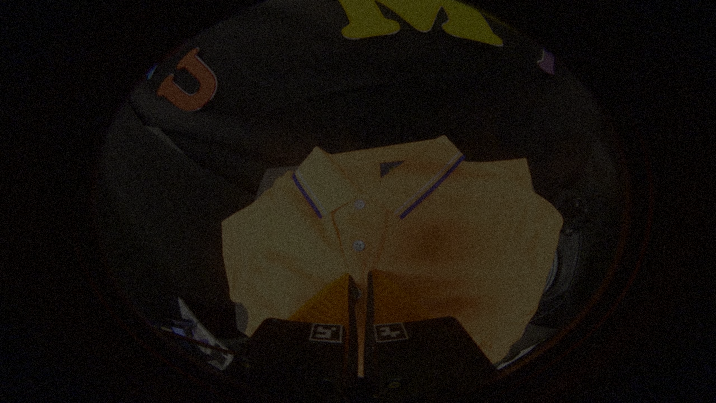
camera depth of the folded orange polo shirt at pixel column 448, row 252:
129 mm
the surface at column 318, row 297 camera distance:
98 mm
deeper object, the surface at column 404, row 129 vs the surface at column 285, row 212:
The surface at column 404, row 129
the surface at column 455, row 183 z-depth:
148 mm
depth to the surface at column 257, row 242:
180 mm
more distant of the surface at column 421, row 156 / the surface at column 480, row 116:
The surface at column 480, row 116
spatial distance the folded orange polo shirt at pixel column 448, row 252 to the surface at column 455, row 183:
70 mm
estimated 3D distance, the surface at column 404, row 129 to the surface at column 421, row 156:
455 mm
